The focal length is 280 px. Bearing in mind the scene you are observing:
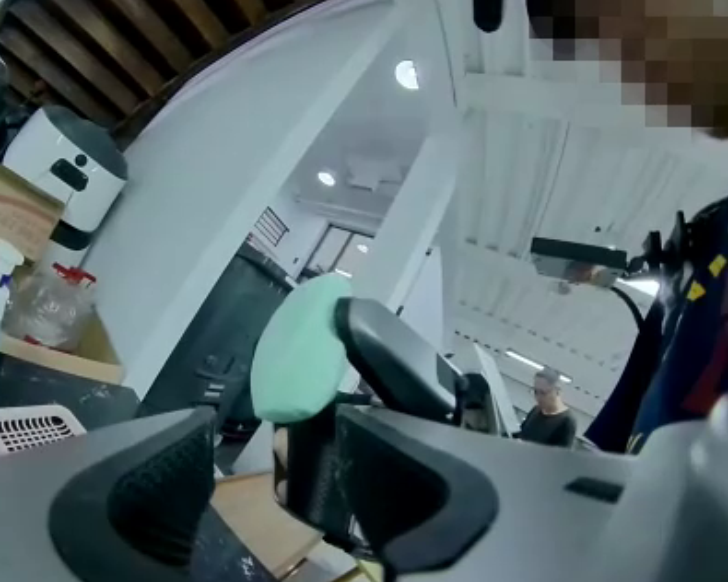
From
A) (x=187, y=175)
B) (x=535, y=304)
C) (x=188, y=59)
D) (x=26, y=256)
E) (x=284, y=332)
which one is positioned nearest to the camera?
(x=284, y=332)

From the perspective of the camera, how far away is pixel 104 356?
0.61 meters

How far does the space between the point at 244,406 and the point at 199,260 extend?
1.11 m

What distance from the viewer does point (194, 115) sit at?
118.8 cm

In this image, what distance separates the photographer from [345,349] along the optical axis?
0.412 feet

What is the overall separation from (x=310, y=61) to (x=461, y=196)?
1879 millimetres

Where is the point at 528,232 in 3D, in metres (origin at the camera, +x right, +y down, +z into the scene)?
(1.551, -0.509, 2.558)

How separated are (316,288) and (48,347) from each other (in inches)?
41.77

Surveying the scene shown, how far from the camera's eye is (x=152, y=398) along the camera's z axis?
0.80 m

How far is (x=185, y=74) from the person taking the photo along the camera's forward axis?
119.7cm

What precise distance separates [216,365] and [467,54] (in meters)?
2.15

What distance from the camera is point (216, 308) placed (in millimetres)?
955

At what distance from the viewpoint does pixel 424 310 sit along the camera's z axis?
227.34 inches

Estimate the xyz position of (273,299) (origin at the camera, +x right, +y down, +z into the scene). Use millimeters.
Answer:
(-408, 41, 1226)

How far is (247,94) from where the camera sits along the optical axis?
1037 mm

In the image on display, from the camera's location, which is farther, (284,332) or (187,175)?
(187,175)

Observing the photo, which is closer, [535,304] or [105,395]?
[105,395]

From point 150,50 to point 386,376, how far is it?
212.1 cm

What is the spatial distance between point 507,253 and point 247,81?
2.90 m

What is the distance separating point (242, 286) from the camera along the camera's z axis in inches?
40.98

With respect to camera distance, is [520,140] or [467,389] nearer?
[467,389]

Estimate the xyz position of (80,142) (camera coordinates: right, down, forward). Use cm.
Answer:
(-106.5, -59.3, 62.1)

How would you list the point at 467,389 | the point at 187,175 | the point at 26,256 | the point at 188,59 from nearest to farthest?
the point at 467,389 < the point at 26,256 < the point at 187,175 < the point at 188,59
